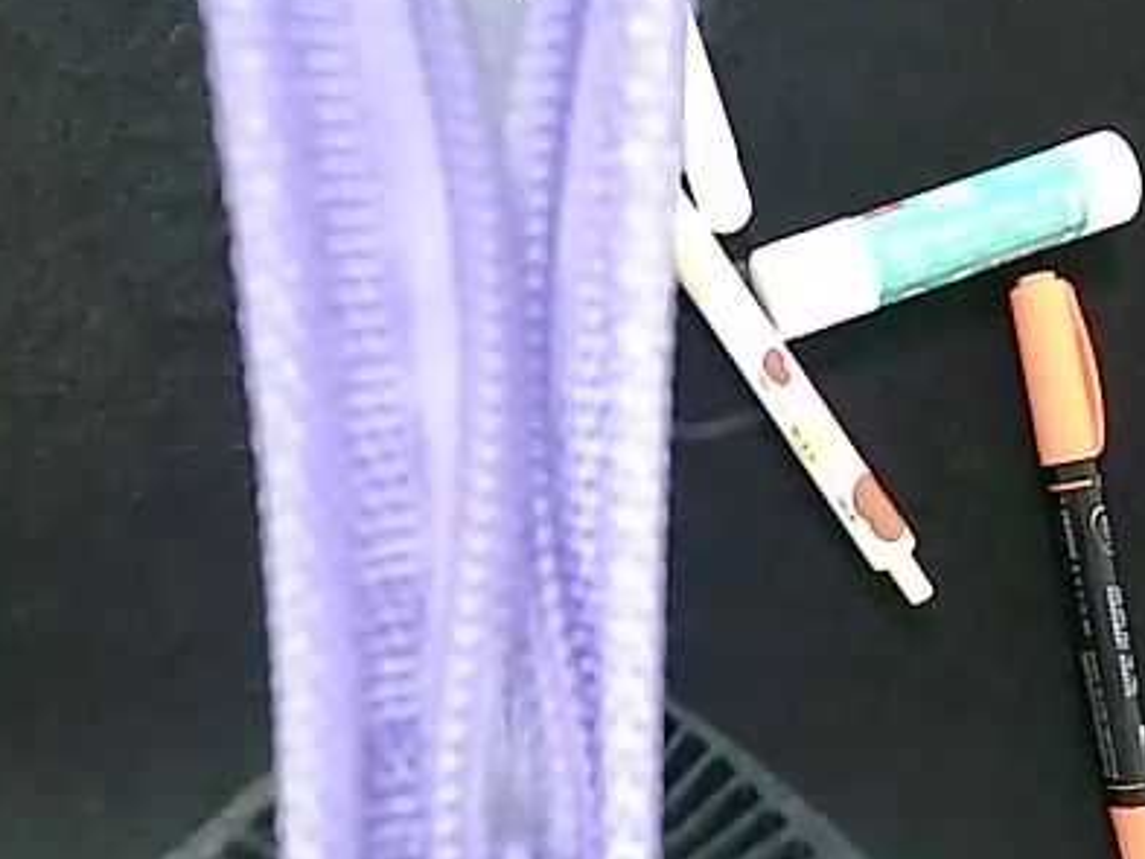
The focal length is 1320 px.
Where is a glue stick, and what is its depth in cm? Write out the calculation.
Pixel: (846, 269)
Edges: (761, 299), (1138, 166)
Span in pixels = √((1138 − 761)² + (299 − 166)²) = 400 px
Physical span ≈ 8.1 cm
Distance = focal length × physical span / span in pixels = 1320 × 8.1 / 400 = 26.7 cm
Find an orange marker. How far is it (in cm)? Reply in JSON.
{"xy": [1056, 342], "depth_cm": 27.5}
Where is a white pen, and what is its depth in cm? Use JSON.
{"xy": [866, 511], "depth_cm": 27.3}
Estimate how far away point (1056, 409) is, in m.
0.276
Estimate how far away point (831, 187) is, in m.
0.278
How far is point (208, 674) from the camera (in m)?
0.265
